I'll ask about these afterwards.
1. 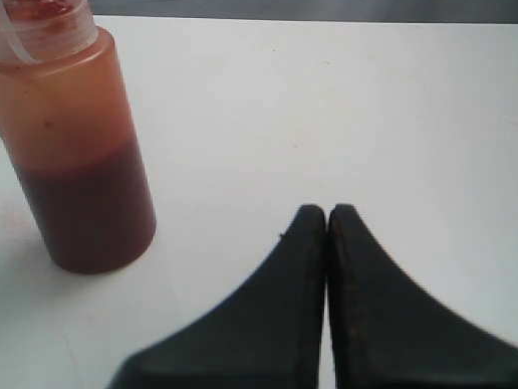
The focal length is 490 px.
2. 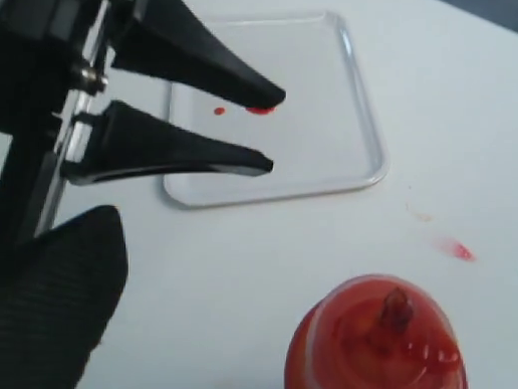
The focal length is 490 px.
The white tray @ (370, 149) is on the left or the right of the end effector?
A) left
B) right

B)

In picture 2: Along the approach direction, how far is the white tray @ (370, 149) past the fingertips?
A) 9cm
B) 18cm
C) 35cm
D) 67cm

C)

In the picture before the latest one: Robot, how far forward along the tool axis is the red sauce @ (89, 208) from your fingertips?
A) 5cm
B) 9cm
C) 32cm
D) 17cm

D)

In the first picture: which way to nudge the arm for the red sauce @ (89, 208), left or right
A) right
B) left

B)

